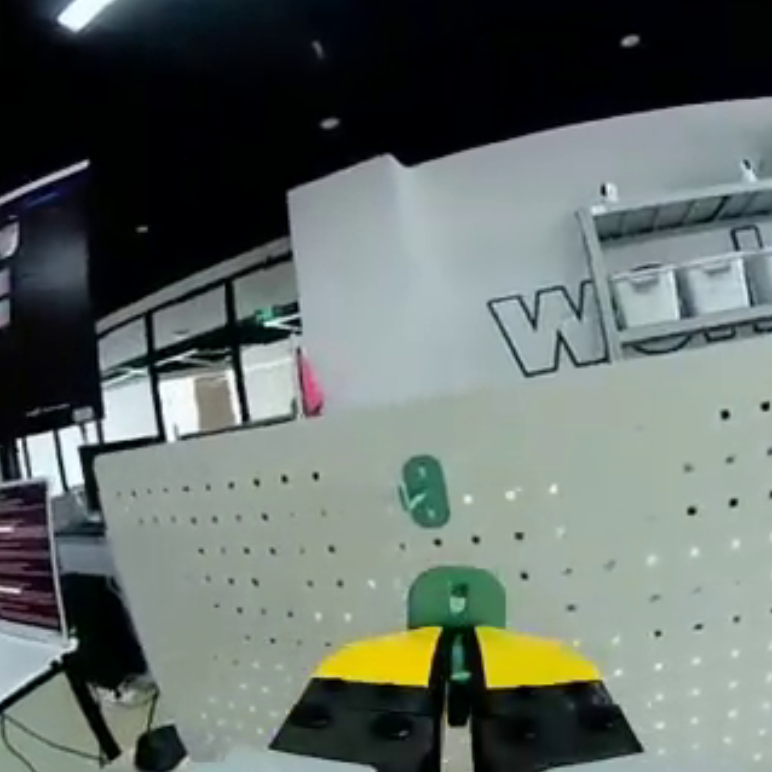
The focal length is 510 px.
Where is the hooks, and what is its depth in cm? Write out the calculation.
Position in the image: (424, 492)
Endpoints: (424, 456), (424, 526)
Size in pixels = 526 − 456 = 70 px
Physical size ≈ 4.4 cm
Depth = focal length × physical size / size in pixels = 510 × 4.4 / 70 = 32.1 cm
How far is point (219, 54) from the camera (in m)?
1.788
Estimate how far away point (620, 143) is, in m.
2.567
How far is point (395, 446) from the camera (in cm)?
31.1
